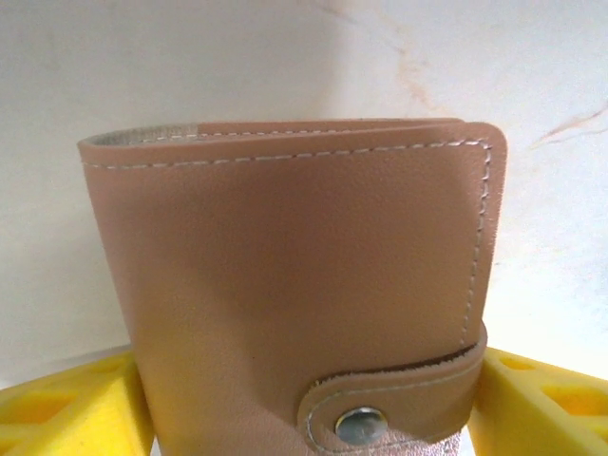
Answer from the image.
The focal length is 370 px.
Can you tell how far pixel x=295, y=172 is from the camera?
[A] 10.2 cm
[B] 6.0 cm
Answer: B
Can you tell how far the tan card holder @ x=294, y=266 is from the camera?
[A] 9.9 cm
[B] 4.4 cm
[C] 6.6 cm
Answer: C
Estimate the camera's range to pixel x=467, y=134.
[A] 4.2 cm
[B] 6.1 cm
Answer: B
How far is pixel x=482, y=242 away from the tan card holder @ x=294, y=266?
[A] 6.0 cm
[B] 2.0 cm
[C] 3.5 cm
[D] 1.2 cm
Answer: C
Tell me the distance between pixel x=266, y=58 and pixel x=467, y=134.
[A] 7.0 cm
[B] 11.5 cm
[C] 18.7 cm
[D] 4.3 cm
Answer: D
